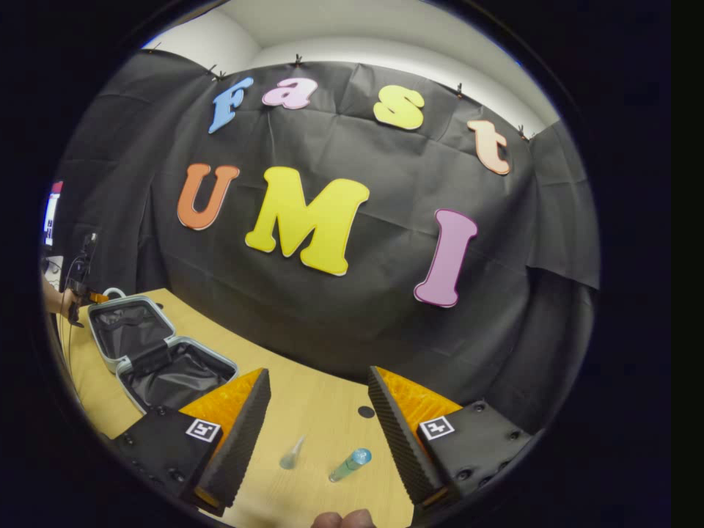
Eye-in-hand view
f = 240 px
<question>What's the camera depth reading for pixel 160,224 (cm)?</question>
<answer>62</answer>
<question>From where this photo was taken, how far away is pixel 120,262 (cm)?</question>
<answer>58</answer>
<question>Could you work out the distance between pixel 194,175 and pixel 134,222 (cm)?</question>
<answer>30</answer>
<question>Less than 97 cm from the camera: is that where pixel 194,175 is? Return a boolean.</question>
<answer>True</answer>
